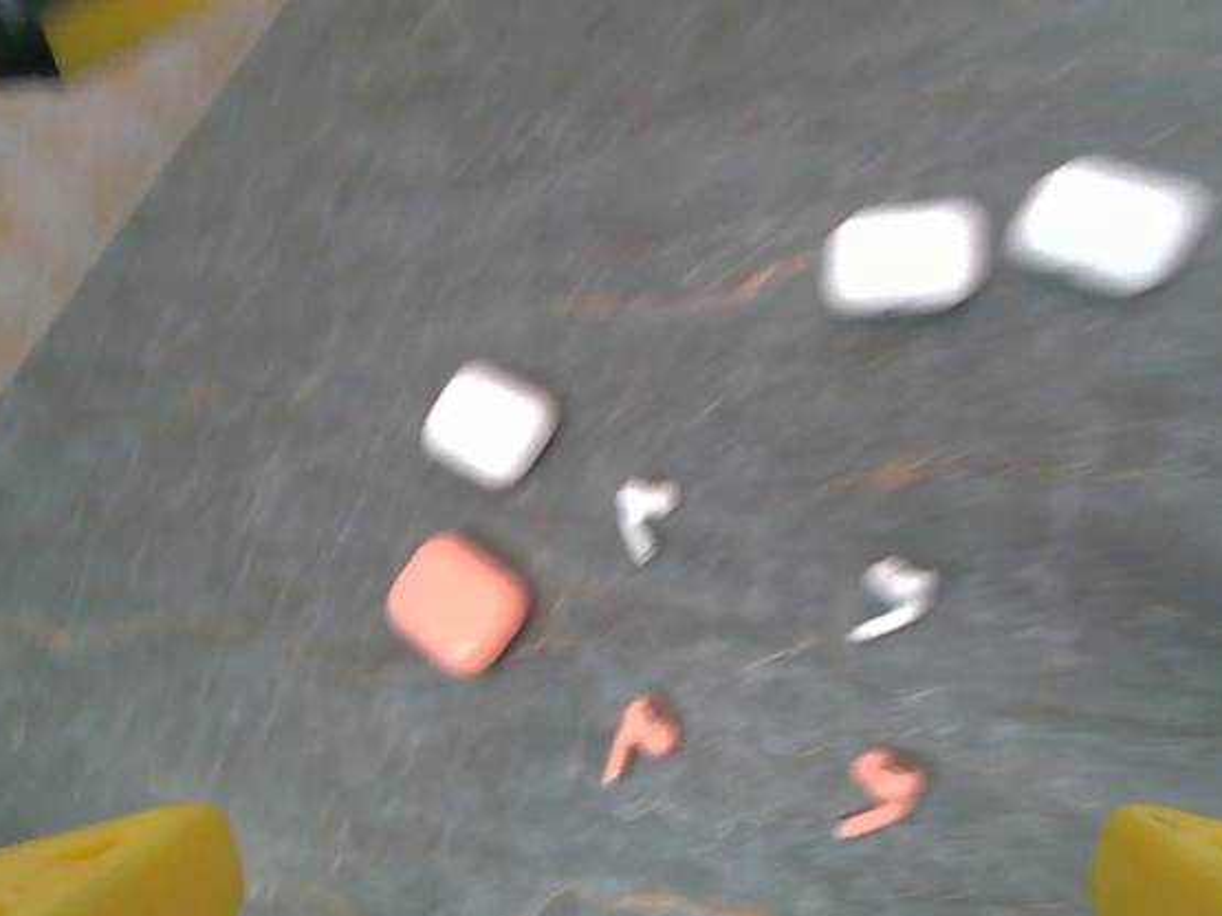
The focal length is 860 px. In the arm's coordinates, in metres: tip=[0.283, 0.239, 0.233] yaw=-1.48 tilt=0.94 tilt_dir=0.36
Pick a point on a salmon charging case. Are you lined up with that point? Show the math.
Salmon charging case: at (456, 602)
Spot straight below the gripper: (888, 893)
Offset right in the image ≈ -0.159 m
Offset up in the image ≈ 0.111 m
Image right, in the arm's axes = (cos(yaw), sin(yaw)) = (cos(-1.48), sin(-1.48)) = (0.091, -0.996)
Image up, in the arm's axes = (-sin(yaw), cos(yaw)) = (0.996, 0.091)
Move = offset right × image right + offset up × image up = -0.159 × (0.091, -0.996) + 0.111 × (0.996, 0.091) = (0.096, 0.168) m
Goal = tip + move = (0.283, 0.239) + (0.096, 0.168) = (0.379, 0.407) m
Length of the move = √(0.096² + 0.168²) = 0.193 m
Lined up (within 0.02 m)? 0.193 ≥ 0.02, so no
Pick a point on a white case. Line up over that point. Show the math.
White case: at (492, 426)
Spot straight below the gripper: (888, 893)
Offset right in the image ≈ -0.146 m
Offset up in the image ≈ 0.189 m
Image right, in the arm's axes = (cos(yaw), sin(yaw)) = (cos(-1.48), sin(-1.48)) = (0.091, -0.996)
Image up, in the arm's axes = (-sin(yaw), cos(yaw)) = (0.996, 0.091)
Move = offset right × image right + offset up × image up = -0.146 × (0.091, -0.996) + 0.189 × (0.996, 0.091) = (0.175, 0.163) m
Goal = tip + move = (0.283, 0.239) + (0.175, 0.163) = (0.458, 0.402) m
Length of the move = √(0.175² + 0.163²) = 0.239 m
Lined up before moving (within 0.02 m)? 0.239 ≥ 0.02, so no
